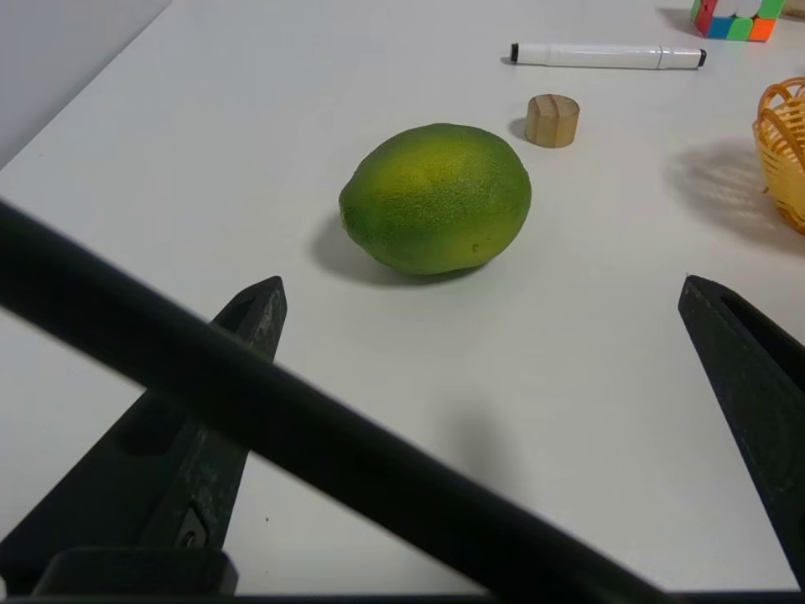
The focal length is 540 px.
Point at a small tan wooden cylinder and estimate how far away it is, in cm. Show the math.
Location: (553, 110)
Opposite edges: (546, 147), (556, 95)
Apparent span = √((556 − 546)² + (147 − 95)²) = 53 px
Actual span ≈ 3.4 cm
Distance = focal length × actual span ÷ apparent span = 540 × 3.4 ÷ 53 = 34.6 cm
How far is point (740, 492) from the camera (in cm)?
18.1
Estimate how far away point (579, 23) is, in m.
0.489
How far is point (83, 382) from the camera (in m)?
0.208
